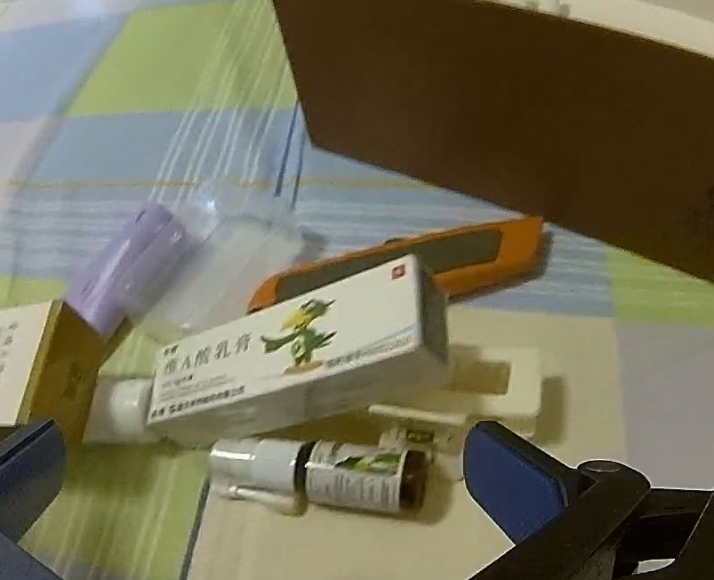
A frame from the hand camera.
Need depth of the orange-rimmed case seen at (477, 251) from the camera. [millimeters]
300 mm
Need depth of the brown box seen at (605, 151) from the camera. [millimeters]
268 mm
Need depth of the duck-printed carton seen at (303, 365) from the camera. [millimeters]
228 mm
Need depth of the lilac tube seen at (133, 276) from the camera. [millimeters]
315 mm
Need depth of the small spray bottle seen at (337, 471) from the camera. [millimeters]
236 mm
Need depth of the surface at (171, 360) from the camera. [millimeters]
269 mm
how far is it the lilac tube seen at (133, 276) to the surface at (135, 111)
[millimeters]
168 mm
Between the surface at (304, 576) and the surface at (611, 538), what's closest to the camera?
the surface at (611, 538)
